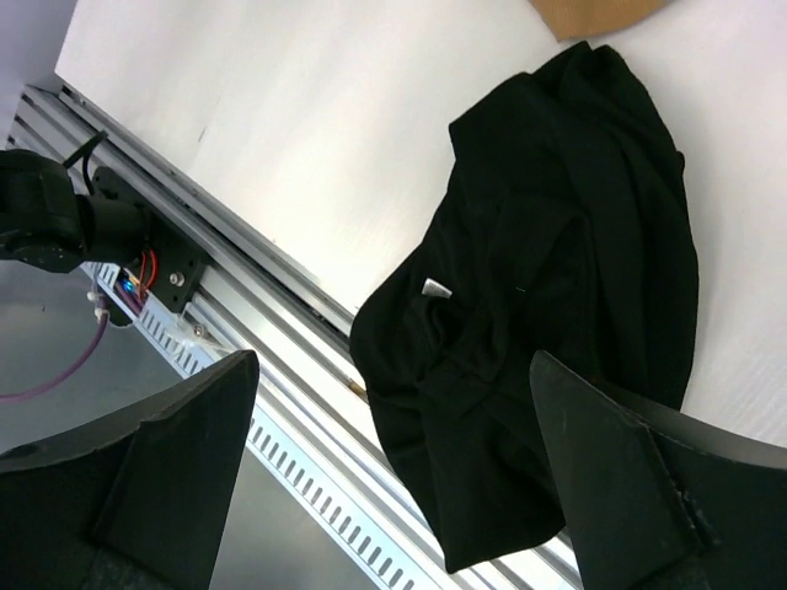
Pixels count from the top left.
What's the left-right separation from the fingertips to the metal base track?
It comes to 6.9 cm to the left.
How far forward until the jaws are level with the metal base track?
Estimated 9.0 cm.
